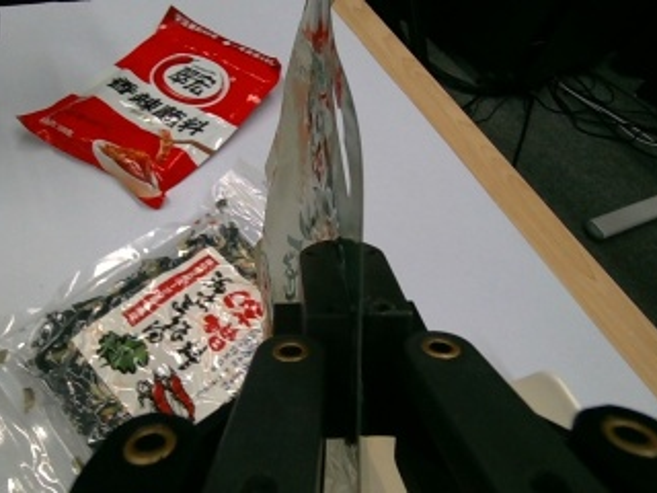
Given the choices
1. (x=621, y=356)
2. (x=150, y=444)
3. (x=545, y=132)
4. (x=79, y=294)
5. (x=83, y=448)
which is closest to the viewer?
(x=150, y=444)

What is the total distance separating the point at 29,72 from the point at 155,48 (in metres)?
0.126

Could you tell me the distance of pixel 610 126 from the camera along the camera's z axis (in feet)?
5.759

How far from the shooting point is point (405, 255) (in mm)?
398

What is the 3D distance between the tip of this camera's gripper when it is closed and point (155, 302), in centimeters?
23.5

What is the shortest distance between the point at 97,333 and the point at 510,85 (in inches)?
67.73

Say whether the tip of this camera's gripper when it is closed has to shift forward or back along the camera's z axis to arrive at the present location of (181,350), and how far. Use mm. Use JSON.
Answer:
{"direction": "forward", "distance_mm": 184}

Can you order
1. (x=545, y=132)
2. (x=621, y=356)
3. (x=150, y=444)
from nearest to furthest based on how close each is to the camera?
(x=150, y=444)
(x=621, y=356)
(x=545, y=132)

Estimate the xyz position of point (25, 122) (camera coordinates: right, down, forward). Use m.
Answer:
(-0.263, -0.108, 0.369)

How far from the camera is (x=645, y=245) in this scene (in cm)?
145.2

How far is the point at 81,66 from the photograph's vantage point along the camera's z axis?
44.1cm

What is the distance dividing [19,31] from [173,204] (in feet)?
0.929

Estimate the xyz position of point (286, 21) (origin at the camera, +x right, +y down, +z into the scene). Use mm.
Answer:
(-53, -279, 550)

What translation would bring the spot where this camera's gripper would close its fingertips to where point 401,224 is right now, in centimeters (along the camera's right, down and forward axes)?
(6.5, -2.6, 30.2)

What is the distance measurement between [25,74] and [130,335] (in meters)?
0.312

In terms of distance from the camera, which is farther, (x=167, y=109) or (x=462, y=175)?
(x=462, y=175)

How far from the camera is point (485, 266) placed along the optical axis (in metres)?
0.409

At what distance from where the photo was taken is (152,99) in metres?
0.430

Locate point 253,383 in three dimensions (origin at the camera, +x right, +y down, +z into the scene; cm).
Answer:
(-1.1, 1.9, 6.3)

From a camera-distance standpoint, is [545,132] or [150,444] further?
[545,132]

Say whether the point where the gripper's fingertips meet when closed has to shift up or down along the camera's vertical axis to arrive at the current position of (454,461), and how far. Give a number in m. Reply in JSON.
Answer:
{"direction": "down", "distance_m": 0.019}

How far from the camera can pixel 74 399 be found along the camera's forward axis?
270mm

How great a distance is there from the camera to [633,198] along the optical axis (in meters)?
1.561

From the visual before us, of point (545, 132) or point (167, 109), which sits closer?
point (167, 109)

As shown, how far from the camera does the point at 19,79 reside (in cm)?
41.8

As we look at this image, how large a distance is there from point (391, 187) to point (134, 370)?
10.93 inches

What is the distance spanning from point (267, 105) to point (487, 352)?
0.316 meters
